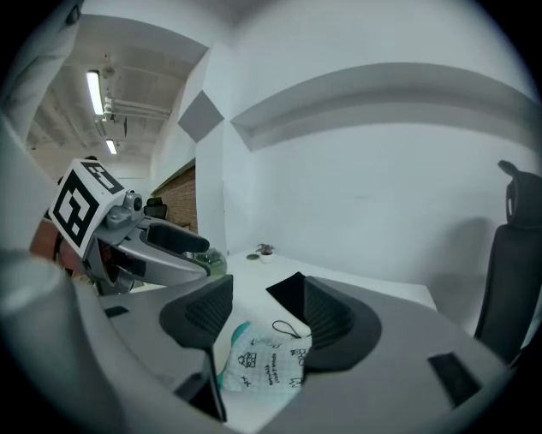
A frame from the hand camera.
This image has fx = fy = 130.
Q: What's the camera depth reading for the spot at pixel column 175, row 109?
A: 141.6cm.
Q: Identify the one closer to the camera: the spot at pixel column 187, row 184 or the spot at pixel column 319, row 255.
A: The spot at pixel column 319, row 255.
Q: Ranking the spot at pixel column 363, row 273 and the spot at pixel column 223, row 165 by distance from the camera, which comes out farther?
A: The spot at pixel column 223, row 165.
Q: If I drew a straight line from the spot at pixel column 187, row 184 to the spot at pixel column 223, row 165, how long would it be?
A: 119.6cm.
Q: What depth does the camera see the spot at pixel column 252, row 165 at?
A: 74.7cm.
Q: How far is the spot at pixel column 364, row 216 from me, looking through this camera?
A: 43.7cm.
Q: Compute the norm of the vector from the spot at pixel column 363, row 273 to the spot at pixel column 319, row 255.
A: 20.4cm.
